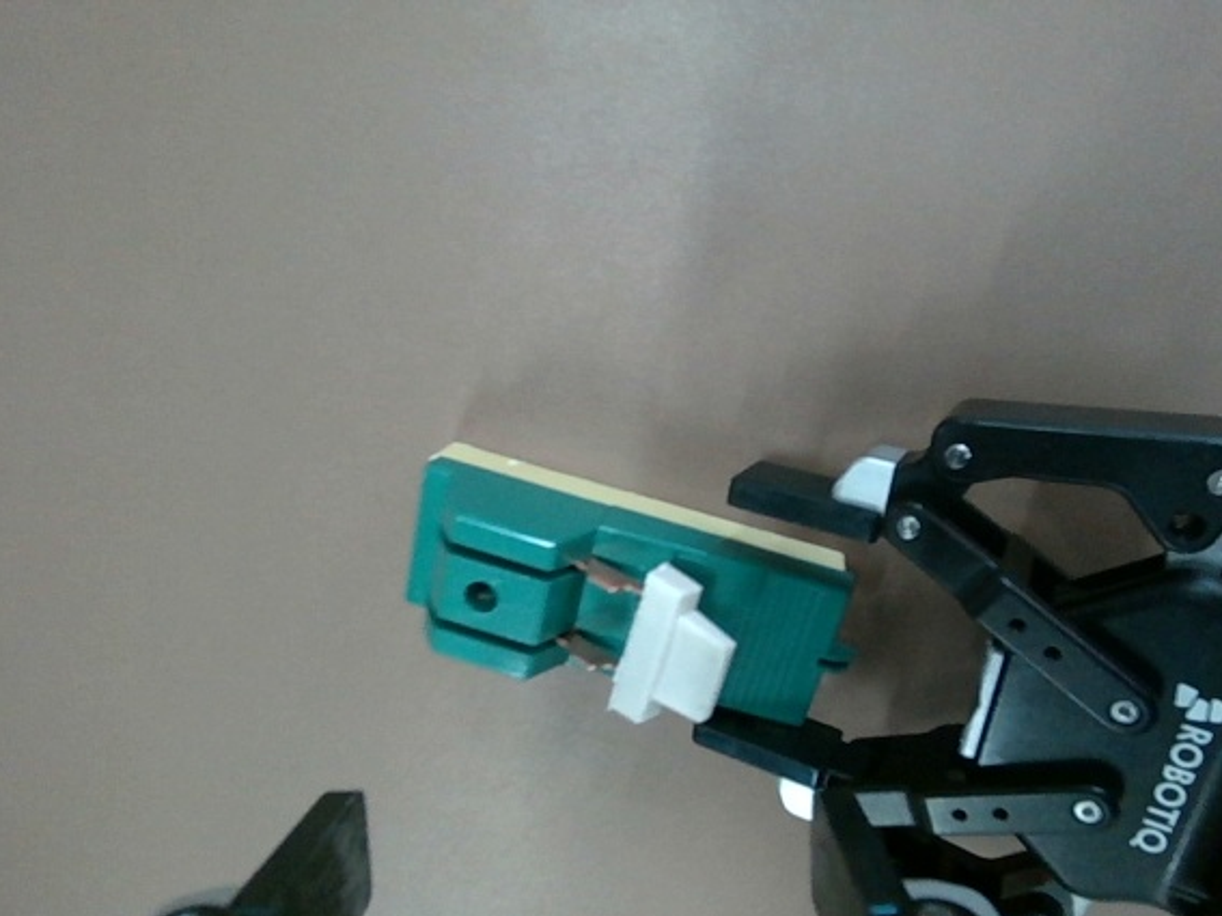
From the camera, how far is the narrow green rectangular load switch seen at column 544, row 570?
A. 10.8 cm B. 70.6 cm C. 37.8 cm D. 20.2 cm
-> D
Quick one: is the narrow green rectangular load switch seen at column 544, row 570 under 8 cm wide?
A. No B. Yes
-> B
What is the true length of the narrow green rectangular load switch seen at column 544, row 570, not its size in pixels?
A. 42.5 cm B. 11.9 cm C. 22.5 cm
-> B
